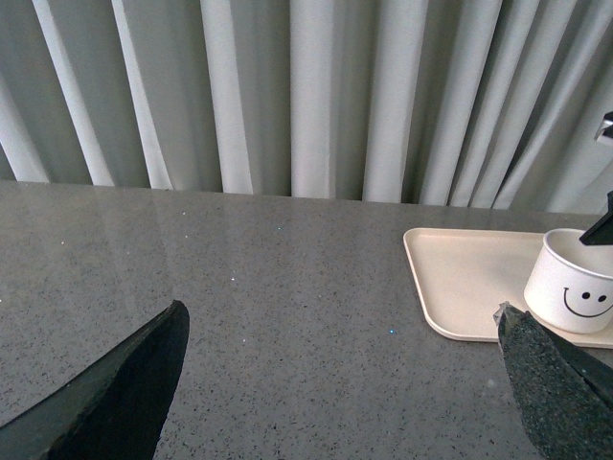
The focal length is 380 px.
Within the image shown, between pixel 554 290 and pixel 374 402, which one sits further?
pixel 554 290

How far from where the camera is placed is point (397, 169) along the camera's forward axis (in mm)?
653

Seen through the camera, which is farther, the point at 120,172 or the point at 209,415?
the point at 120,172

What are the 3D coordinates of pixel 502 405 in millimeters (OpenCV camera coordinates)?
(178, 154, 341)

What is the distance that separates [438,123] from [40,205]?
0.694 meters

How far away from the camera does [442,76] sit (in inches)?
22.81

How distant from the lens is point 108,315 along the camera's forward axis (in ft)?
1.413

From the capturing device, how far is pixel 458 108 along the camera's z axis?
0.578 m

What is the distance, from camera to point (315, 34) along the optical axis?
1.737 ft

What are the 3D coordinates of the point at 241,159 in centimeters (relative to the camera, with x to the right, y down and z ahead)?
(-11.0, -13.1, 66.0)

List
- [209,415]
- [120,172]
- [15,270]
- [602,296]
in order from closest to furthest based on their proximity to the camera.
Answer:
1. [209,415]
2. [602,296]
3. [15,270]
4. [120,172]

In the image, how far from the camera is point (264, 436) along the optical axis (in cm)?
31.3

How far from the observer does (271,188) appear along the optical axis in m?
0.724

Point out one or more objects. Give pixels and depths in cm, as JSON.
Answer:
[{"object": "mug", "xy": [572, 291], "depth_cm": 38.0}]

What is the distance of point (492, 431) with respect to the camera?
0.320 meters

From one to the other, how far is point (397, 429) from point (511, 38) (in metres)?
0.511

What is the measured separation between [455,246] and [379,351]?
0.248m

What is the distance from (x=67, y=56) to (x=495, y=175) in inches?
27.85
